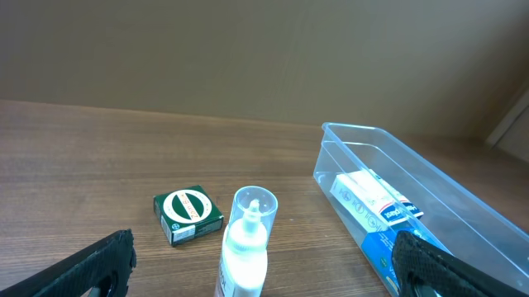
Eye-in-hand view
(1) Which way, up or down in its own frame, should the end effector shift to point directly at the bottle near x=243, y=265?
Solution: down
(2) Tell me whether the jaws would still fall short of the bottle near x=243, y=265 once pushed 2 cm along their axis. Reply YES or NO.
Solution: YES
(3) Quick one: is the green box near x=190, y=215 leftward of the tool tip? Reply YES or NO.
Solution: YES
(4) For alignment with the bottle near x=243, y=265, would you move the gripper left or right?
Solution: left
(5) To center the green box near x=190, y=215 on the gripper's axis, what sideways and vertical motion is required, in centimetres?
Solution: 8.5 left and 13.4 down
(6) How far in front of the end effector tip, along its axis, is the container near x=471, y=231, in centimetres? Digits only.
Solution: 17.4
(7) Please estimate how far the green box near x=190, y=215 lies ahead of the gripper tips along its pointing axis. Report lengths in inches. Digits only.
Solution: 6.8
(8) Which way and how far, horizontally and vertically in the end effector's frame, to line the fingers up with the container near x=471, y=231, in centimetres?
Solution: 25.0 right and 15.8 down
